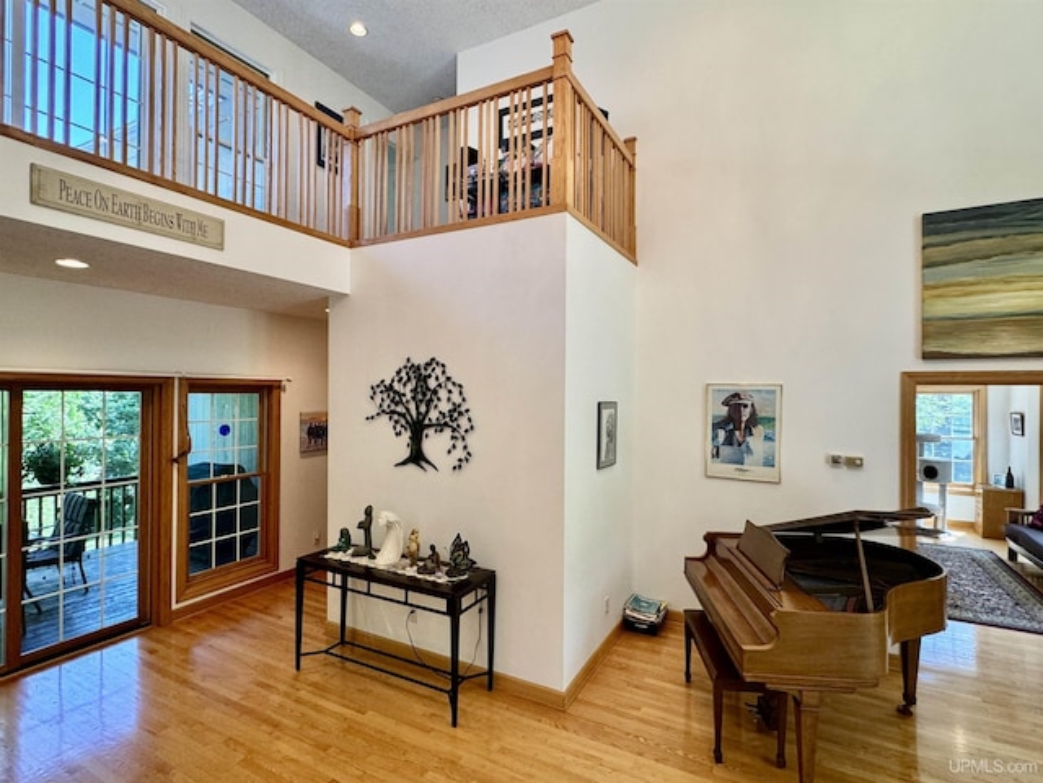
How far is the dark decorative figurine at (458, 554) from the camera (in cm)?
310.9
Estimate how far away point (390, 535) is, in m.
3.312
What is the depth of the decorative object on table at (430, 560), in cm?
318.2
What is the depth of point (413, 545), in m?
3.295
